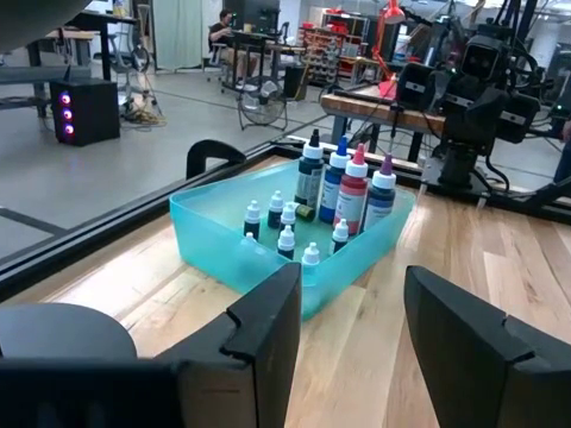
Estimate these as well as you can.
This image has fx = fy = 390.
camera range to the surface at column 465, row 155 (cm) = 68
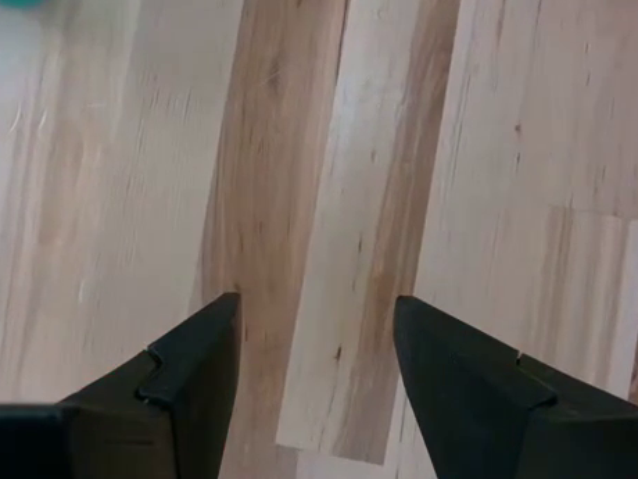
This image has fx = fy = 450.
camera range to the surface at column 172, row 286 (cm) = 18
